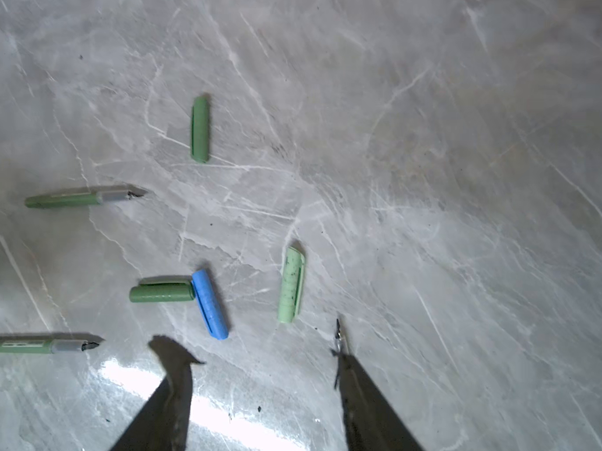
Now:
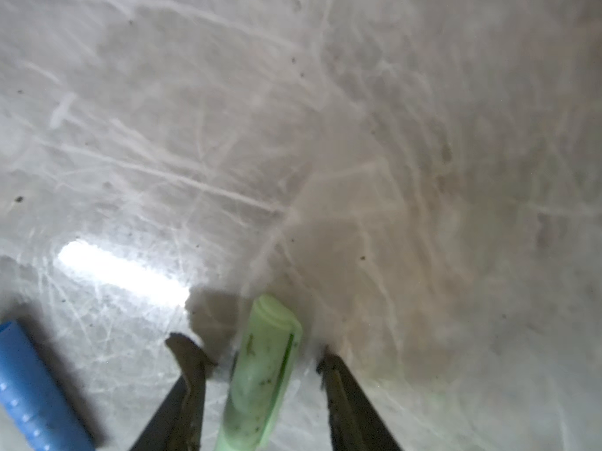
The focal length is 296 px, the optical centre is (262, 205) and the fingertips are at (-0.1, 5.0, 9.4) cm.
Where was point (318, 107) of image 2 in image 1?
[300, 187]
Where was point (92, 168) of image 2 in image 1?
[234, 212]
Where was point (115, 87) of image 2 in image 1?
[243, 188]
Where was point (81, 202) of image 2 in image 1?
[230, 223]
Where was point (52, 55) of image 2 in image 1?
[226, 182]
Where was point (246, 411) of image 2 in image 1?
[287, 287]
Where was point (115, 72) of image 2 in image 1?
[243, 184]
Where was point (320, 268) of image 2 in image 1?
[308, 237]
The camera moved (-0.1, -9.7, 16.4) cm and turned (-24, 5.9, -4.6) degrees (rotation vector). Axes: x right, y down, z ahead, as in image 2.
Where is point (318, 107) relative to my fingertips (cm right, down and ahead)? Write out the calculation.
In image 1: (300, 187)
Lens distortion: small
Corrected for the turn = (300, 187) rotated by (24, -5.9, 4.6) degrees = (279, 54)
Disparity in y = 54 − 107 = -53 px
Pixels from centre = 54 − 205 = -151 px
Depth = (focal length × move down − pixels from centre × move ahead) / disparity = (296 × (-9.7) − (-151) × 16.4) / (-53) = (-2871.2 − (-2476.4)) / (-53) = -394.8 / (-53) = 7.4 cm
Right of the camera = (x − centre x) × depth / focal length = (318 − 262) × 7.4 / 296 = 1.4 cm
Down from the camera = (y − centre y) × depth / focal length = (107 − 205) × 7.4 / 296 = -2.5 cm
Offset = (right, down, depth) − fingertips = (1.4, -2.5, 7.4) − (-0.1, 5.0, 9.4) = (1.5, -7.5, -2.0) cm
Would closing now pinch that exact spot? no
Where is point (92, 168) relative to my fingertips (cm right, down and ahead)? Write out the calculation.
In image 1: (234, 212)
Lens distortion: small
Corrected for the turn = (234, 212) rotated by (24, -5.9, 4.6) degrees = (203, 77)
Disparity in x = 203 − 92 = 111 px
Pixels from centre = 203 − 262 = -59 px
Depth = (focal length × move right − pixels from centre × move ahead) / disparity = (296 × (-0.1) − (-59) × 16.4) / 111 = (-29.6 − (-967.6)) / 111 = 938 / 111 = 8.5 cm
Right of the camera = (x − centre x) × depth / focal length = (92 − 262) × 8.5 / 296 = -4.9 cm
Down from the camera = (y − centre y) × depth / focal length = (168 − 205) × 8.5 / 296 = -1.1 cm
Offset = (right, down, depth) − fingertips = (-4.9, -1.1, 8.5) − (-0.1, 5.0, 9.4) = (-4.8, -6.1, -0.9) cm
Would closing now pinch that exact spot? no
